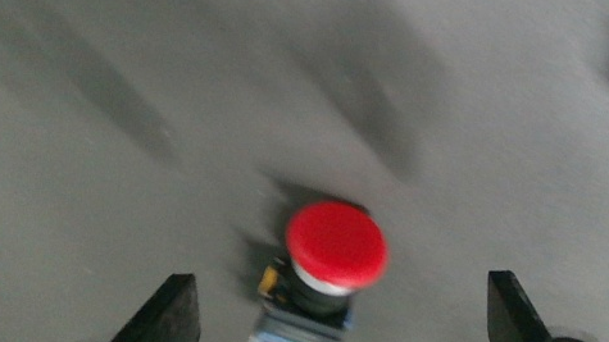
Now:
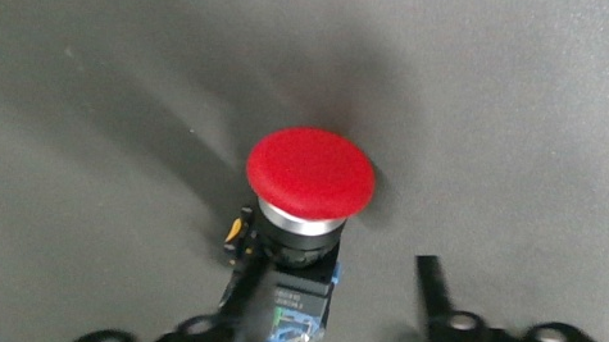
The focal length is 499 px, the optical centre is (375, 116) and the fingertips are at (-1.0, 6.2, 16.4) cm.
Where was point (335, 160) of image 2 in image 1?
[358, 240]
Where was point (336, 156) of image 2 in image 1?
[359, 236]
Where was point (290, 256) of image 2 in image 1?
[312, 307]
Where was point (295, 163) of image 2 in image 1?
[325, 238]
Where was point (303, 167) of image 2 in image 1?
[331, 242]
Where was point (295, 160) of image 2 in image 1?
[325, 236]
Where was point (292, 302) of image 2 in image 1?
out of view
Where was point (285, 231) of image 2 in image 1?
[312, 288]
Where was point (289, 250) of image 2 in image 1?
[312, 302]
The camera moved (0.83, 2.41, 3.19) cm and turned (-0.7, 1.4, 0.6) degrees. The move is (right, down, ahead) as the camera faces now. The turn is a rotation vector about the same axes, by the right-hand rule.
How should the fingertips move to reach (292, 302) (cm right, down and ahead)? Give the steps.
In image 1: out of view, so can't triangulate
Depth ≈ 15.4 cm
Right of the camera = (x - centre x) × depth / focal length = (292 - 375) × 15.4 / 499 = -2.6 cm
Down from the camera = (y - centre y) × depth / focal length = (302 - 116) × 15.4 / 499 = 5.7 cm
Offset = (right, down, depth) - fingertips = (-2.6, 5.7, 15.4) - (-1.0, 6.2, 16.4) = (-1.6, -0.5, -1.0) cm
Between the fingers? yes
